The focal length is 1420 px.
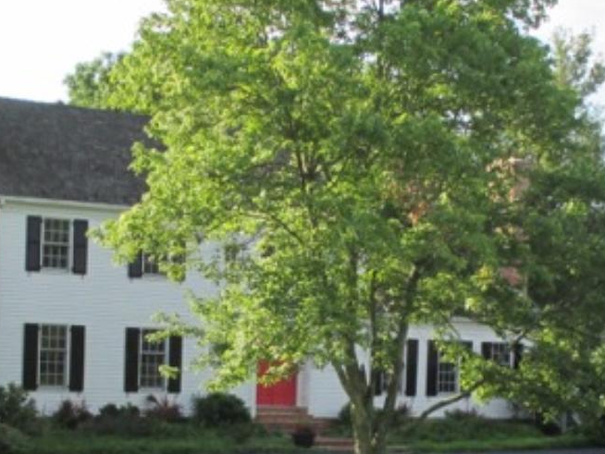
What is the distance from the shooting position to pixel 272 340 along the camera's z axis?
18.5 m

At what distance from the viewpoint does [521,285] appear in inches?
811

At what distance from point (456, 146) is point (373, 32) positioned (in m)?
2.09

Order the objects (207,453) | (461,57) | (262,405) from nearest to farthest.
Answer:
1. (461,57)
2. (207,453)
3. (262,405)

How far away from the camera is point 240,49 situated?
1913cm

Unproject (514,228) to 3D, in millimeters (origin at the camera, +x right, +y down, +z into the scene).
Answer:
(3046, 27, 20317)

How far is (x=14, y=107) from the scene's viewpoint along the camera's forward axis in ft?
98.7

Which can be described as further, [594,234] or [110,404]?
[110,404]

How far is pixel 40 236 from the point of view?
91.5ft

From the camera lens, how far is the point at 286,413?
30808mm

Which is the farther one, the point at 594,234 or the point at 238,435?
the point at 238,435

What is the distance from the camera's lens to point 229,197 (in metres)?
19.0

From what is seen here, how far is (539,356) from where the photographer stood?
65.6 feet

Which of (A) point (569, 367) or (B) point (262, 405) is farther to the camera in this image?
(B) point (262, 405)

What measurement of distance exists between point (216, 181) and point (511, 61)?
14.7ft

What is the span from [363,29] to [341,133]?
2264 millimetres

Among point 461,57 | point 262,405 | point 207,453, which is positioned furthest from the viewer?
point 262,405

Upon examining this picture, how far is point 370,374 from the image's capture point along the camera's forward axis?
2189 centimetres

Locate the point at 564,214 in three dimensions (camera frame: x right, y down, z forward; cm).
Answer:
(368, -17, 1988)

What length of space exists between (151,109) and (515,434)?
15.8 m

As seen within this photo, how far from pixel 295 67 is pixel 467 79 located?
2.44 m

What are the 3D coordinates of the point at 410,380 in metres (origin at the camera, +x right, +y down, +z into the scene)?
(2.56, 3.65, 33.53)

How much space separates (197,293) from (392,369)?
31.4ft
